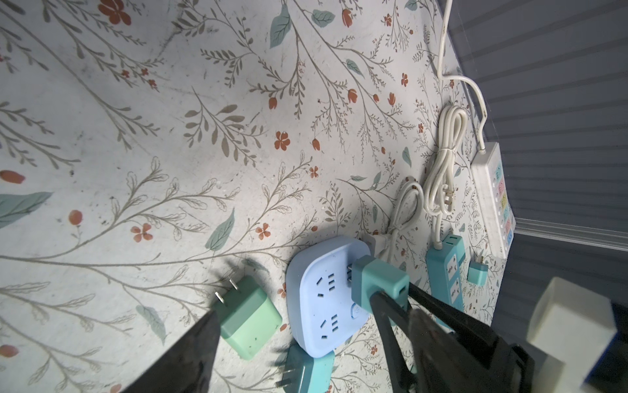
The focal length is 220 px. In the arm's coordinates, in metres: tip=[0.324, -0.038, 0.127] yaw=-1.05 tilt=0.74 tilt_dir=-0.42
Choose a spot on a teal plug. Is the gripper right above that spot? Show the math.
Teal plug: pixel (378, 282)
Going straight down, the gripper lands at: (231, 254)
Offset right in the picture ~ 0.099 m
Offset up in the picture ~ -0.024 m
Picture right, in the arm's axes = (cos(yaw), sin(yaw)) = (cos(-1.05), sin(-1.05)) = (0.498, -0.867)
Picture up, in the arm's axes = (-sin(yaw), cos(yaw)) = (0.867, 0.498)
Move = offset right * picture right + offset up * picture up = 0.099 * (0.498, -0.867) + (-0.024) * (0.867, 0.498) = (0.028, -0.098) m
New position = tip + move = (0.324, -0.038) + (0.028, -0.098) = (0.352, -0.136) m
Distance to move = sqrt(0.028**2 + (-0.098)**2) = 0.102 m
Lined up (within 0.02 m)? 0.102 >= 0.02, so no
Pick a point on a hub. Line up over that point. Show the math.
Hub: pixel (323, 299)
Going straight down, the gripper lands at: (231, 254)
Offset right in the picture ~ 0.076 m
Offset up in the picture ~ -0.047 m
Picture right, in the arm's axes = (cos(yaw), sin(yaw)) = (cos(-1.05), sin(-1.05)) = (0.498, -0.867)
Picture up, in the arm's axes = (-sin(yaw), cos(yaw)) = (0.867, 0.498)
Move = offset right * picture right + offset up * picture up = 0.076 * (0.498, -0.867) + (-0.047) * (0.867, 0.498) = (-0.003, -0.089) m
New position = tip + move = (0.324, -0.038) + (-0.003, -0.089) = (0.321, -0.127) m
Distance to move = sqrt((-0.003)**2 + (-0.089)**2) = 0.089 m
Lined up already (within 0.02 m)? 0.089 >= 0.02, so no
